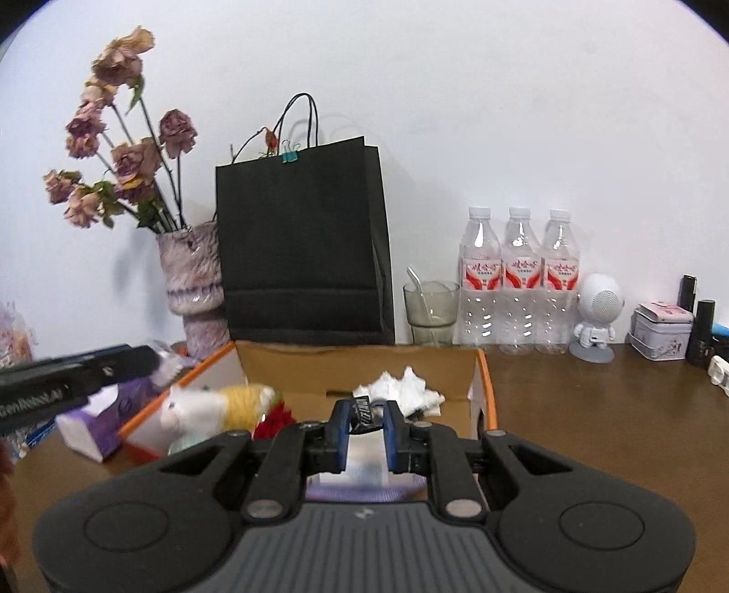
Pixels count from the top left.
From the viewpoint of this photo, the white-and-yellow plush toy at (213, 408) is 29.5 cm away.
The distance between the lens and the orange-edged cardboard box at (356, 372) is 41.7 cm.
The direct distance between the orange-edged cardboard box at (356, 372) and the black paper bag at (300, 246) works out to 19.0 cm.
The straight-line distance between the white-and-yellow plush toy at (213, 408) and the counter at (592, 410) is 42.7 cm.
